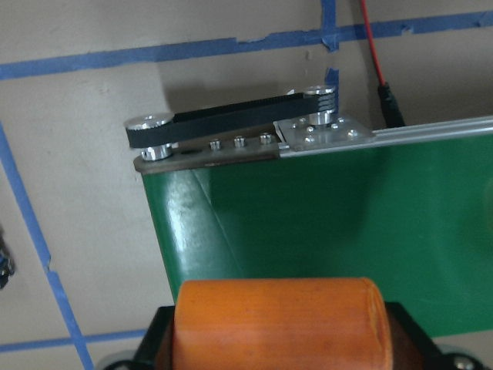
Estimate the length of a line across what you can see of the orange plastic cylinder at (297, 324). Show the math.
Real size: about 8.0 cm
Edge pixels: (175, 324), (387, 324)
Size in the image = 387 - 175 = 212 px
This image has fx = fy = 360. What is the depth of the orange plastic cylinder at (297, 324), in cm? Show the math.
Distance = focal length * real size / size in the image = 360 * 8.0 / 212 = 13.6 cm
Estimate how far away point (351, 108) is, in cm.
25.8
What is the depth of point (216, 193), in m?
0.200
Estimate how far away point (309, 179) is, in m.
0.199
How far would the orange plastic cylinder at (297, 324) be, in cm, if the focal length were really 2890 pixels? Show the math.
Distance = focal length * real size / size in the image = 2890 * 8.0 / 212 = 109.1 cm
